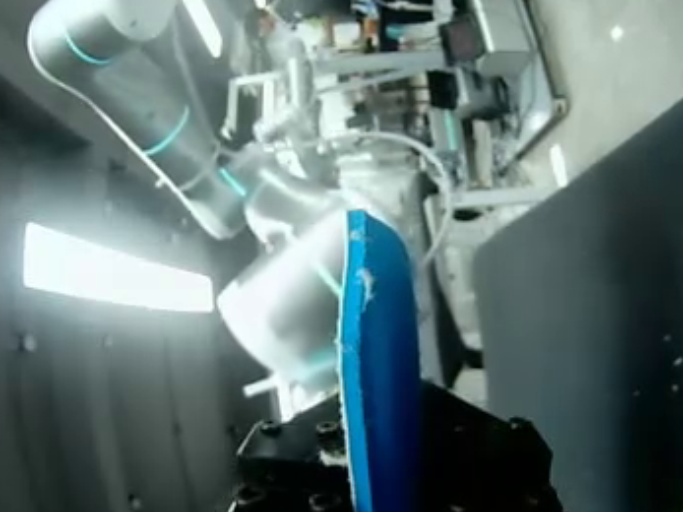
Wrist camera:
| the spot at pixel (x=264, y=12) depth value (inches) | 187.5 |
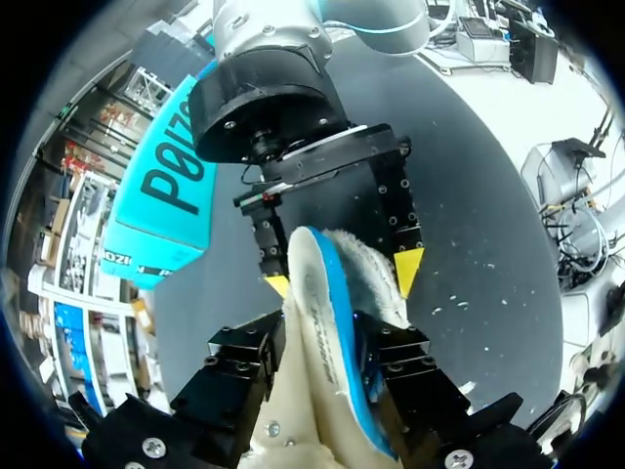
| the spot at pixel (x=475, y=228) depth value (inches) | 5.1 |
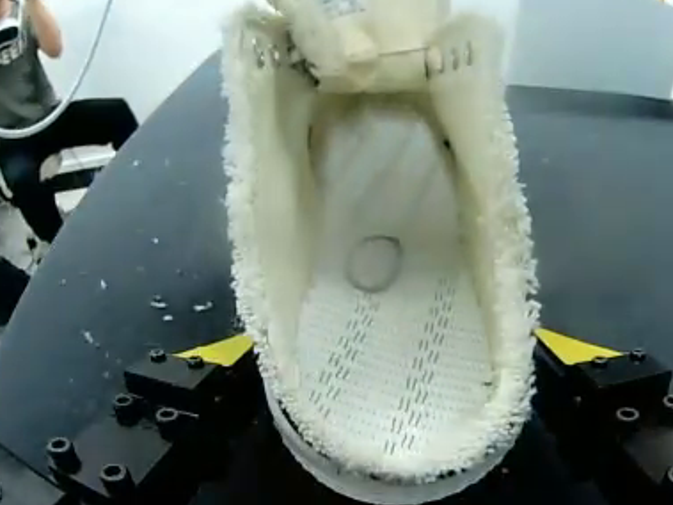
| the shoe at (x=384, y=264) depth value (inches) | 5.5 |
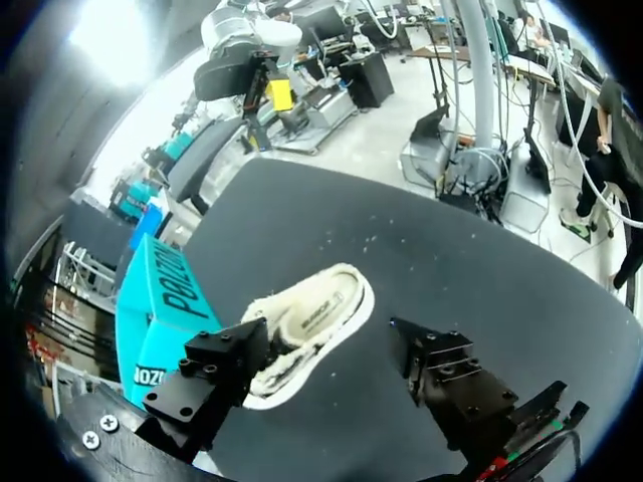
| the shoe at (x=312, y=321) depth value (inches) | 10.3 |
